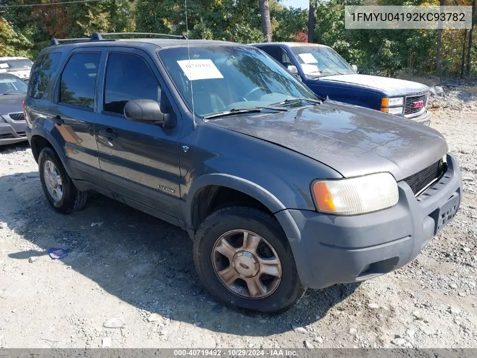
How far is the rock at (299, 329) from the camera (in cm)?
292.3
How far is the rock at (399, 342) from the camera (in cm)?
276.2
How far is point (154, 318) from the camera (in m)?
3.10
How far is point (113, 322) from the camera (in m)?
3.06
